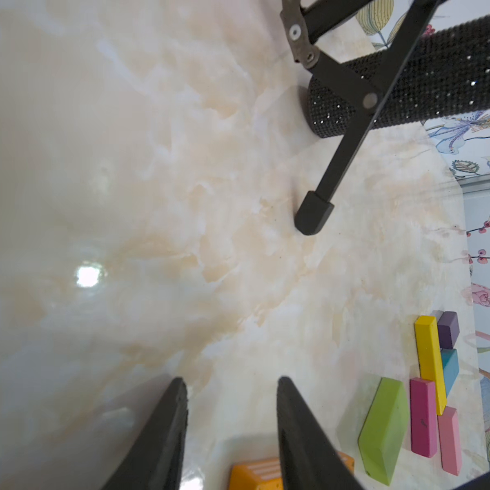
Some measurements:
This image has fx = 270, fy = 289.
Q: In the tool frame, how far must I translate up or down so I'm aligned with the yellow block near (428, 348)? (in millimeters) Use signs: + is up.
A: -140
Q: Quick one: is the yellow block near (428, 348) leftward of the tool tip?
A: No.
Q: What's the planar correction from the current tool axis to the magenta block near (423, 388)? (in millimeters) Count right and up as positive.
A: [183, -152]
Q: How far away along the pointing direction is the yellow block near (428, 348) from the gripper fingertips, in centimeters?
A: 14.9
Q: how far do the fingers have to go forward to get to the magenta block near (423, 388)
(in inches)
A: 4.4
